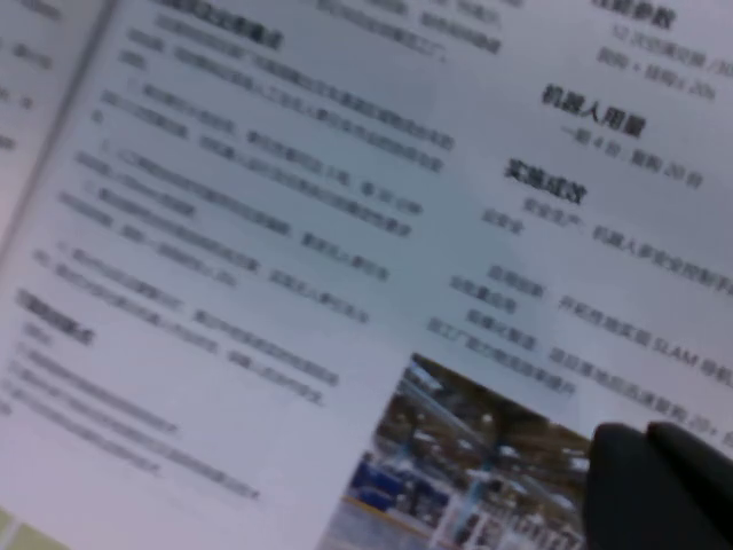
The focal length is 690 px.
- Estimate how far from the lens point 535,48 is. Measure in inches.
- About 5.2 inches
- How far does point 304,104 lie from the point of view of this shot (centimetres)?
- About 14.1 centimetres
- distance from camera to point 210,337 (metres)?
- About 0.147 metres
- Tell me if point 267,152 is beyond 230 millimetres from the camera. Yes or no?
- No
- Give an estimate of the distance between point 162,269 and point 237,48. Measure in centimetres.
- About 4.9 centimetres
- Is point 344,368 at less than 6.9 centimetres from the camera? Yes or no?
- No
